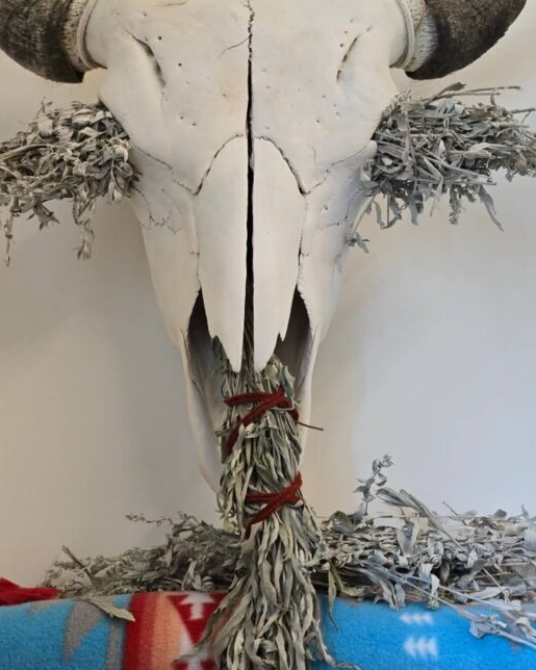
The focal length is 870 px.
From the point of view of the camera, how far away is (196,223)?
680 mm

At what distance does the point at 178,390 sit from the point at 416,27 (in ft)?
1.44

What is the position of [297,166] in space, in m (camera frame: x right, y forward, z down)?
(0.02, 0.69, -0.13)

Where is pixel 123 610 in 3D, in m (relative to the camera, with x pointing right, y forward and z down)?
(-0.10, 0.62, 0.20)

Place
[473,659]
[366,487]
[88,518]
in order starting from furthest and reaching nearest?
[88,518] > [366,487] > [473,659]

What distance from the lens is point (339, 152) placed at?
712 millimetres

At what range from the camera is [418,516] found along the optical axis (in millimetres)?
770

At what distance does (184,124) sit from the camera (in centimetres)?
70

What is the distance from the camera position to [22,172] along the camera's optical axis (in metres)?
0.71

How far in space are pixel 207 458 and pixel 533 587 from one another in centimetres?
29

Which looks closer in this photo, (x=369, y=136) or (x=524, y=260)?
(x=369, y=136)

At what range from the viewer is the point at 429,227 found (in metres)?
1.00

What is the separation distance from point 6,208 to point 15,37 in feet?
0.85

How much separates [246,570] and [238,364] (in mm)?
148

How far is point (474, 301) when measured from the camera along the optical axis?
3.19 feet

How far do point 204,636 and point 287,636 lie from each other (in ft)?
0.20

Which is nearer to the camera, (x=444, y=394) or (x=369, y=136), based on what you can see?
(x=369, y=136)

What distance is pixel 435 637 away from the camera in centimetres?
61

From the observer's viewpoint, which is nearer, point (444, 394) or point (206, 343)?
point (206, 343)

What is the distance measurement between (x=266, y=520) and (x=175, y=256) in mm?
226

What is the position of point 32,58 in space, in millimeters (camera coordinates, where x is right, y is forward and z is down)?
(-222, 806, -261)

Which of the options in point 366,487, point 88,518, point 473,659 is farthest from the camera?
point 88,518

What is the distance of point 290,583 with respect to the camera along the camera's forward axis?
0.60 meters
